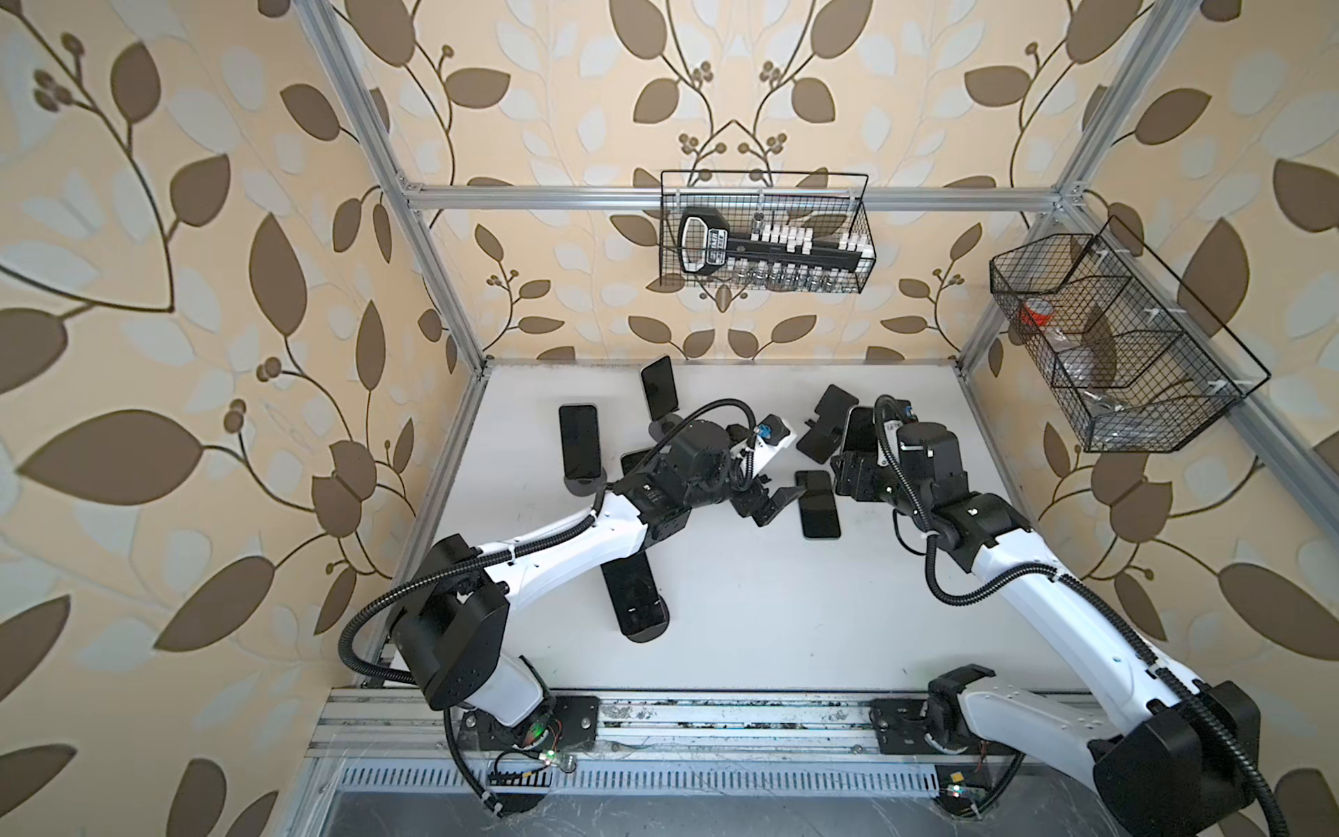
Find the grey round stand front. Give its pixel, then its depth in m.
(648, 633), 0.787 m
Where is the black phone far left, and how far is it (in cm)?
(581, 450), 94.8 cm
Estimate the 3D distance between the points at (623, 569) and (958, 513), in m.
0.464
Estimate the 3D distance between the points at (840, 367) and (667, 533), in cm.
77.4
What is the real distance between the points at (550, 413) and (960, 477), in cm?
66.6
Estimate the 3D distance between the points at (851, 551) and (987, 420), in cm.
50.7
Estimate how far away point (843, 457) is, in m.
0.759
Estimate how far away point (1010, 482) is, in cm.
107.4
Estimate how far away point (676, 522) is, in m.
0.608
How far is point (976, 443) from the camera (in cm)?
108.5
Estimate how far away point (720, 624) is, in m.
0.848
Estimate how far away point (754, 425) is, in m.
0.657
